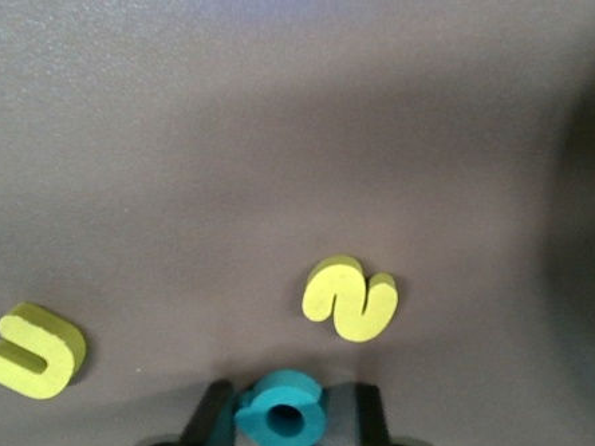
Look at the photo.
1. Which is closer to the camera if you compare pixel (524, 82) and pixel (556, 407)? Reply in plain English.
I'd say pixel (524, 82).
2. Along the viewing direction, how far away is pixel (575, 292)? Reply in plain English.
About 14.3 centimeters from the camera.
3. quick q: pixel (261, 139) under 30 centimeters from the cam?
Yes.
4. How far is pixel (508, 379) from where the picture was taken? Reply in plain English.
Pixel (508, 379) sits about 15.3 centimeters away.
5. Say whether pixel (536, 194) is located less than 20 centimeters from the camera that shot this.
Yes.
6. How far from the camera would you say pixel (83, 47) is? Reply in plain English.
Looks like 13.1 centimeters.
